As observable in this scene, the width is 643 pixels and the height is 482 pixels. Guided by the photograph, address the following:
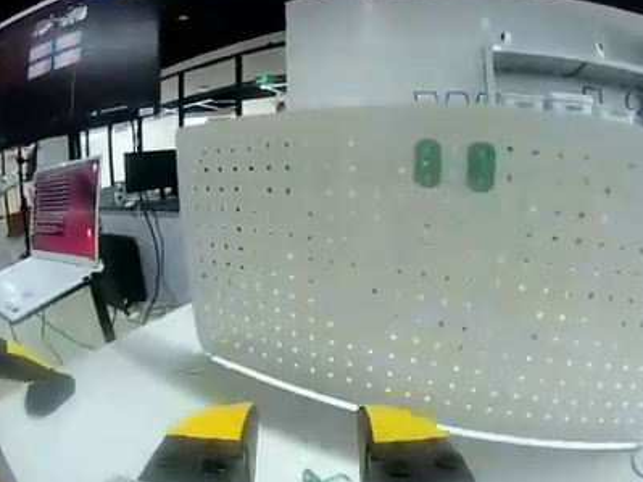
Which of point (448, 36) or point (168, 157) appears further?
point (168, 157)

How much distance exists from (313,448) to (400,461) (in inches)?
13.17

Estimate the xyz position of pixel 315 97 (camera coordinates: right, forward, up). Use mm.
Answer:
(-45, 2824, 1263)

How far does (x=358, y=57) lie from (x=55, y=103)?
2604 millimetres

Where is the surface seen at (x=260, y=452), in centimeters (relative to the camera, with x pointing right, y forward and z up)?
(-6.9, 34.0, -24.7)

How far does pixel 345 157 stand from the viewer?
13.48 inches

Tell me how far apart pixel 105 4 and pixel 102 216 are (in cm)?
271.9

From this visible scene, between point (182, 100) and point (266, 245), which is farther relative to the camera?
point (182, 100)

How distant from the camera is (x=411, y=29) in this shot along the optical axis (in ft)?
8.034

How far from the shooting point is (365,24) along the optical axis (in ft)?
8.338

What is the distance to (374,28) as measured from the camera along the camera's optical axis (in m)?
2.570

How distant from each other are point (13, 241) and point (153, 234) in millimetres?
3042

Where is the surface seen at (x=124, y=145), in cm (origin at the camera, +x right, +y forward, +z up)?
(-328.0, 490.0, 162.3)

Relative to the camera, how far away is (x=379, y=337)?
373mm

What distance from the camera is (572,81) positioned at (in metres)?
1.886

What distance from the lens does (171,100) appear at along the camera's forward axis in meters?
4.560

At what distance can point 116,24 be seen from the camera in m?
0.492

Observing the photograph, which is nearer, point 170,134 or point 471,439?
point 471,439

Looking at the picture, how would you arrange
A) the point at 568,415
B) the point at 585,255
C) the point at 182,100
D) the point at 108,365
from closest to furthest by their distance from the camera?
the point at 585,255 < the point at 568,415 < the point at 108,365 < the point at 182,100

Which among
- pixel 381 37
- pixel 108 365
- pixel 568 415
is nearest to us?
pixel 568 415

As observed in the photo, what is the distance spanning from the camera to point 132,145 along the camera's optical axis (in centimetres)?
497.7

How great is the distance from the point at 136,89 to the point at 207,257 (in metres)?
0.368

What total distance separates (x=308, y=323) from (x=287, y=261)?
0.081 meters
